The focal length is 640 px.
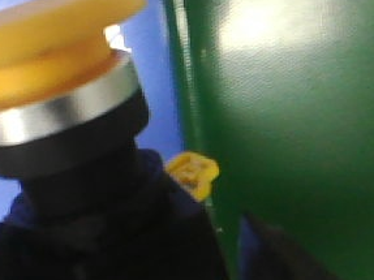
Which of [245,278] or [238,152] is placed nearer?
[245,278]

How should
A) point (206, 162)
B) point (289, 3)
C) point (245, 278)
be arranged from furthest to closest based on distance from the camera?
point (289, 3)
point (206, 162)
point (245, 278)

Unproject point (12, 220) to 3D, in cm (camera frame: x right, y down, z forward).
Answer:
(-3.2, 1.5, 11.6)

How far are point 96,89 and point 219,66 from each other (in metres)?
0.106

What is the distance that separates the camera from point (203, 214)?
11.6cm

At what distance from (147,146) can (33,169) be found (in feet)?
0.549

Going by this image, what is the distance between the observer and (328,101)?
210 mm

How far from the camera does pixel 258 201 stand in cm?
21.6

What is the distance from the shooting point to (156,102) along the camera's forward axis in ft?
0.881

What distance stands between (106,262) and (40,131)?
1.00 inches

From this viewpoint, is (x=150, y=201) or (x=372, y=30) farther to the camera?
(x=372, y=30)

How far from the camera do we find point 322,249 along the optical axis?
8.64 inches

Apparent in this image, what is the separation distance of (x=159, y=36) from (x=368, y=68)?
0.092 metres

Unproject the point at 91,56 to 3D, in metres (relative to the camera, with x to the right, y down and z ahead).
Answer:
(-0.016, -0.014, 0.109)

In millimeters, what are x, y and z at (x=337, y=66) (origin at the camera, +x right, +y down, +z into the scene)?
(47, -23, 207)

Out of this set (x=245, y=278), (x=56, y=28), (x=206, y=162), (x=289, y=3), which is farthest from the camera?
(x=289, y=3)

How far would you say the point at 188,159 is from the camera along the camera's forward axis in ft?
0.590

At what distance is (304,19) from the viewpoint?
0.204 meters

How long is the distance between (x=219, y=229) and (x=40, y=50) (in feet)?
0.426

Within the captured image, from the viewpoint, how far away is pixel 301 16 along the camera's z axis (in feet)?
0.667

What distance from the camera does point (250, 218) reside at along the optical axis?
0.126 meters

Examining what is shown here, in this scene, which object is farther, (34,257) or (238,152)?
(238,152)

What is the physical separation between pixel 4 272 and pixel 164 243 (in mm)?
28
